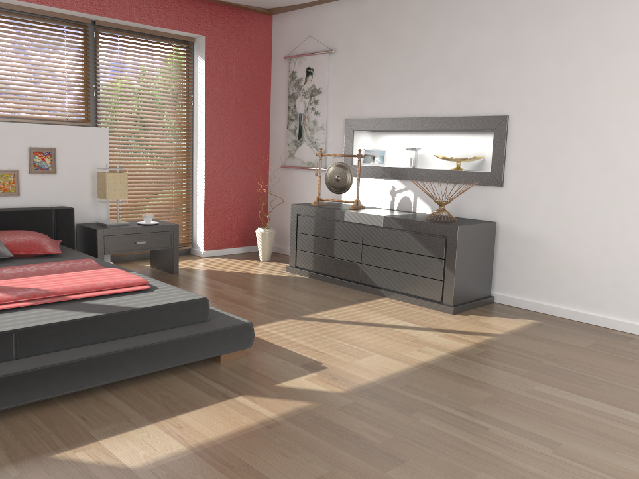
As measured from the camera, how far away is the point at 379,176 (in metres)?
5.10

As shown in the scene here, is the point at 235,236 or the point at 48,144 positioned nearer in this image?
the point at 48,144

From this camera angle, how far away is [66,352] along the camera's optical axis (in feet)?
8.10

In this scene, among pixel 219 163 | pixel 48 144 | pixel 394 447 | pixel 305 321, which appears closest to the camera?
pixel 394 447

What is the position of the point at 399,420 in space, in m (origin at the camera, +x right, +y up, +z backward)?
(0.32, -0.73, -2.38)

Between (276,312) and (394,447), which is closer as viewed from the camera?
(394,447)

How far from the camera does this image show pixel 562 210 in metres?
4.00

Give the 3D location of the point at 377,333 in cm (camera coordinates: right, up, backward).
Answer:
(35, -56, -352)

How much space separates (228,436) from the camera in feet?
7.18

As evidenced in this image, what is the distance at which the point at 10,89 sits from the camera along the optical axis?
4.54 meters

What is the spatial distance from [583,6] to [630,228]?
1.45 metres

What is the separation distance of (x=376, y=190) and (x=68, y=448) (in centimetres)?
360

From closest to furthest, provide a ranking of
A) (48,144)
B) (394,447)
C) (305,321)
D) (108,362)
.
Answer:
(394,447) → (108,362) → (305,321) → (48,144)

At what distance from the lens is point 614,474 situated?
2.03 meters

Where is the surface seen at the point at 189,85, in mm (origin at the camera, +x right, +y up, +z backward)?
(-1247, 1480, -5638)

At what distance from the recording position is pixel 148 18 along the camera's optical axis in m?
5.06

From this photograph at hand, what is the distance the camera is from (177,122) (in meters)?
5.60

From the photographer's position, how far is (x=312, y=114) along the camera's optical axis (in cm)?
565

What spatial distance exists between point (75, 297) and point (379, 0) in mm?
3587

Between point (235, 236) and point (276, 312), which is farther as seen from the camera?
point (235, 236)

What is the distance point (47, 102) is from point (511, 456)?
4402mm

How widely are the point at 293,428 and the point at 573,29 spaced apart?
316 centimetres

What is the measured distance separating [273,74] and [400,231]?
2620 mm
